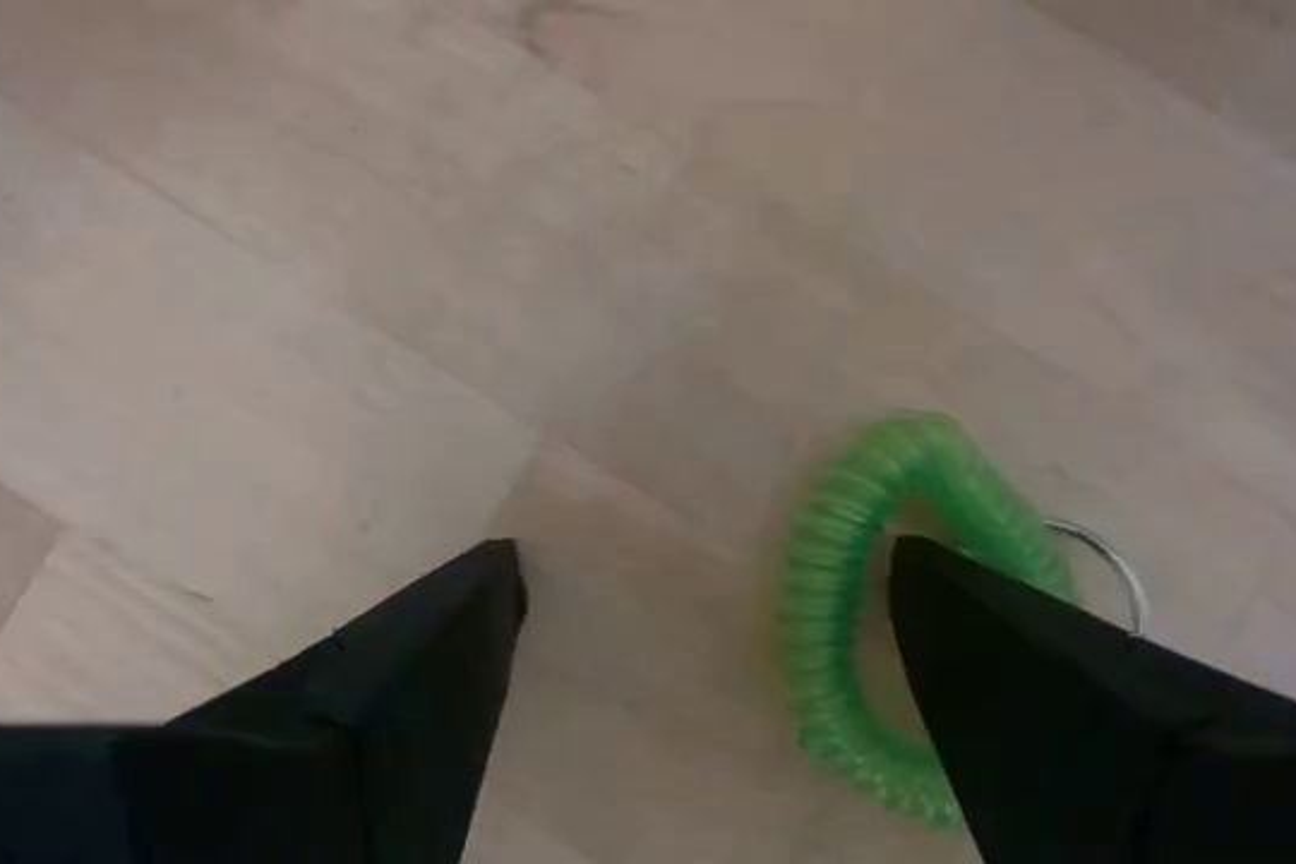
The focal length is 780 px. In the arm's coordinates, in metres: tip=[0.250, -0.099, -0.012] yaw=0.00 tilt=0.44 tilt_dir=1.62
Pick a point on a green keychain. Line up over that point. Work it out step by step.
Green keychain: at (824, 577)
Going straight down, the gripper lands at: (694, 568)
Offset right in the image ≈ 0.018 m
Offset up in the image ≈ 0.000 m
Image right, in the arm's axes = (cos(yaw), sin(yaw)) = (cos(0.00), sin(0.00)) = (1.000, 0.000)
Image up, in the arm's axes = (-sin(yaw), cos(yaw)) = (0.000, 1.000)
Move = offset right × image right + offset up × image up = 0.018 × (1.000, 0.000) + 0.000 × (0.000, 1.000) = (0.018, 0.000) m
Target = tip + move = (0.250, -0.099) + (0.018, 0.000) = (0.268, -0.099) m
Length of the move = √(0.018² + 0.000²) = 0.018 m
Already lined up (within 0.02 m)? 0.018 < 0.02, so yes
